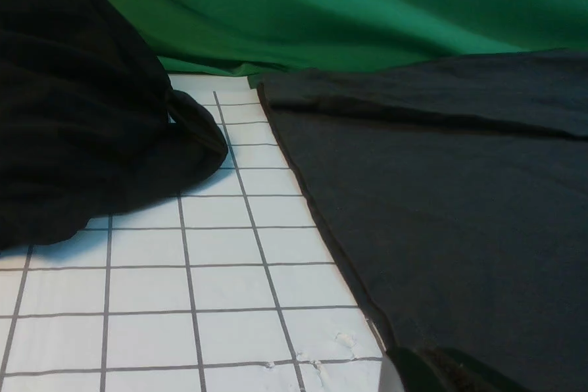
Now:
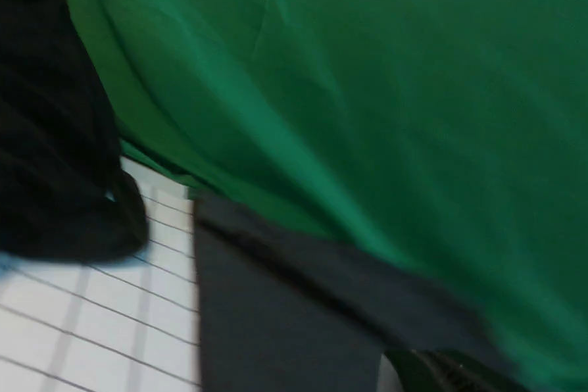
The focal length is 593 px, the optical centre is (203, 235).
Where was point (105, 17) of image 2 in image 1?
out of view
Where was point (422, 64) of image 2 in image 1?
out of view
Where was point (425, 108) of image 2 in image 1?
out of view
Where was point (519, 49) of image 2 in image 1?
out of view
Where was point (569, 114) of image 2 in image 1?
out of view
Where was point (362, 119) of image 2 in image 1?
out of view
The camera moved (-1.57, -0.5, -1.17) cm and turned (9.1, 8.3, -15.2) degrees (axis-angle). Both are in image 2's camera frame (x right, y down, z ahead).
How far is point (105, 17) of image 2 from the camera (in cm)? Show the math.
Same point in image 1: out of view, so can't triangulate
Estimated depth ≈ 58.0 cm
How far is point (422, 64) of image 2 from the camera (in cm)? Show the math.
Same point in image 1: out of view, so can't triangulate
Estimated depth ≈ 62.2 cm
